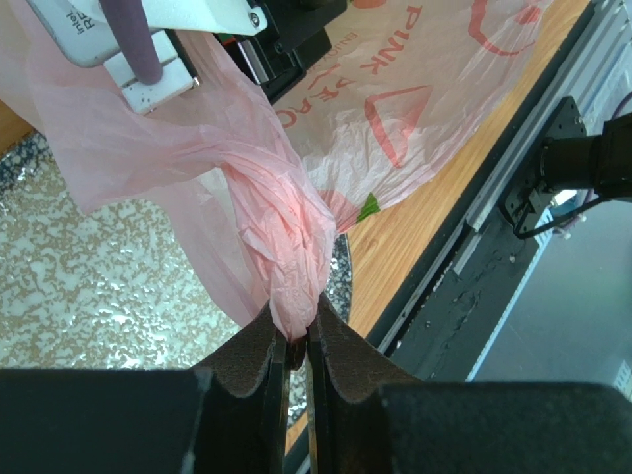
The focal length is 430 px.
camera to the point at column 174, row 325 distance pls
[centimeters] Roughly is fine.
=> 29cm
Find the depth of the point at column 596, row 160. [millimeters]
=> 475mm
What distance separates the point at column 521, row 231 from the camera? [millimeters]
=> 521mm
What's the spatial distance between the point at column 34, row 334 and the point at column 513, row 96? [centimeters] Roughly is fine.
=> 53cm
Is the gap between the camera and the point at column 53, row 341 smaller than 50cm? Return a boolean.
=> true
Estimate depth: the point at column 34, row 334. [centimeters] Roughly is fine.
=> 25cm
